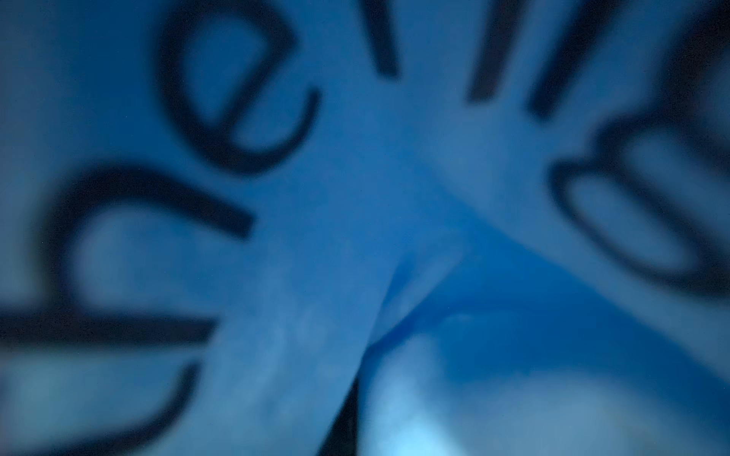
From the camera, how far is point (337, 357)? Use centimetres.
8.7 centimetres.
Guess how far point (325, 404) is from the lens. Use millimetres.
86 millimetres.
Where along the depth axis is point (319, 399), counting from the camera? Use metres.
0.085 metres.
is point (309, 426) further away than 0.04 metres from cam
Yes.
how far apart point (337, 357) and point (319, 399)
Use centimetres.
1.4 centimetres.
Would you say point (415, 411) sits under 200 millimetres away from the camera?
Yes.
